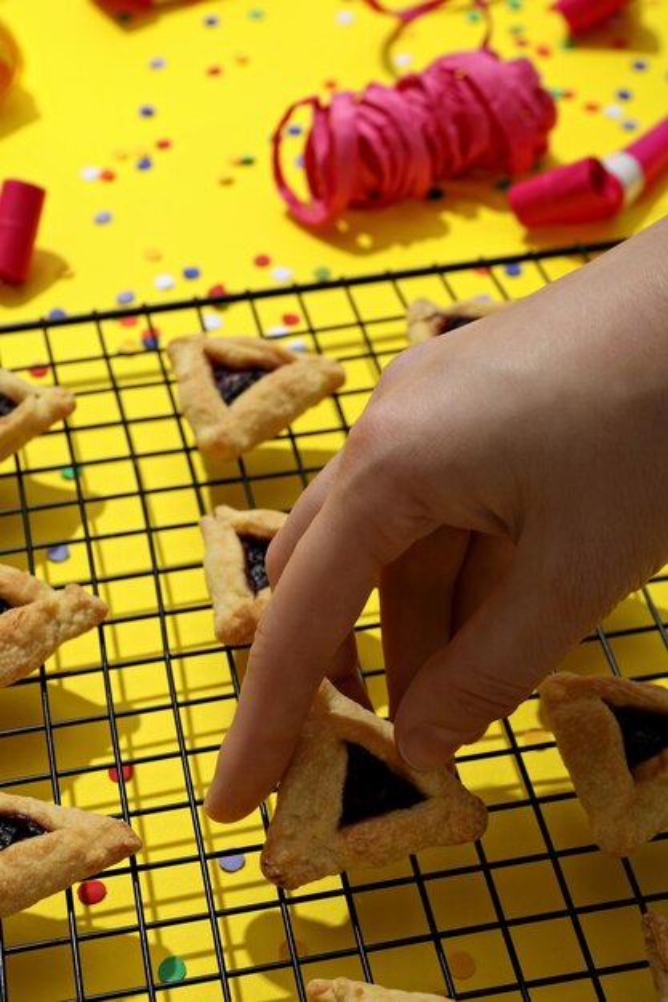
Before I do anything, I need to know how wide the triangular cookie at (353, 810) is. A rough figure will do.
About 0.05 m across.
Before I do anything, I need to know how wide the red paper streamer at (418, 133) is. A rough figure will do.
About 0.04 m across.
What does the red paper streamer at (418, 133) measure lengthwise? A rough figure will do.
Maybe 0.10 m.
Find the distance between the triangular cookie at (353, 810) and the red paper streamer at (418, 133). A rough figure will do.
Looks like 0.30 m.
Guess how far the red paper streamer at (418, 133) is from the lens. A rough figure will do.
Estimated at 0.68 m.
